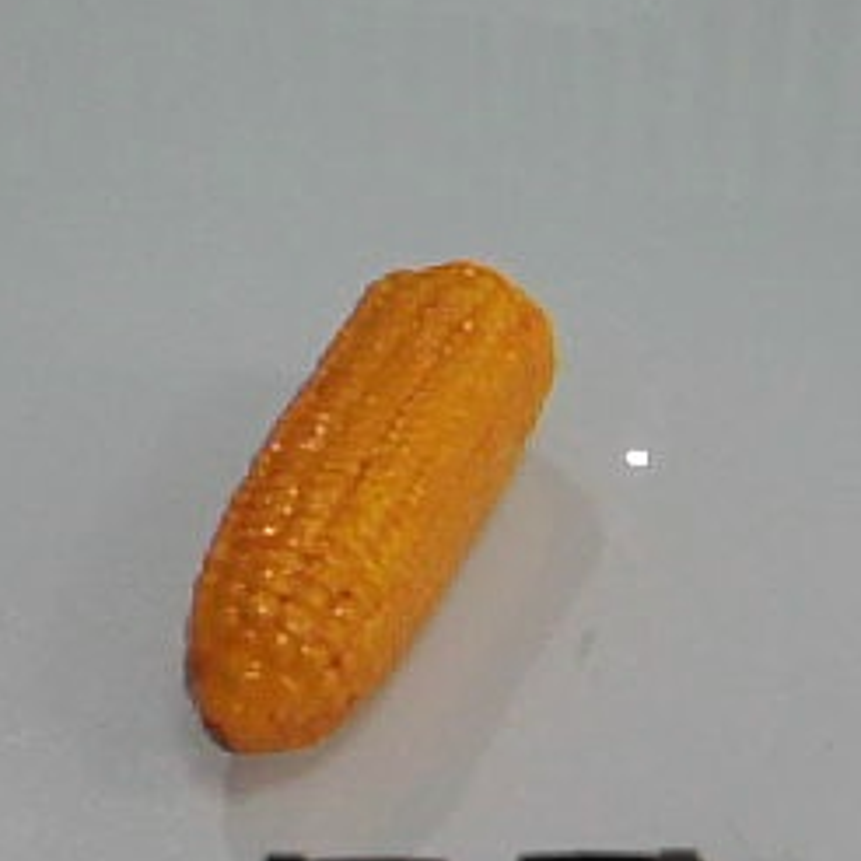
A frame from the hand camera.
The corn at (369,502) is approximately 5 cm in width.
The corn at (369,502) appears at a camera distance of 32 cm.
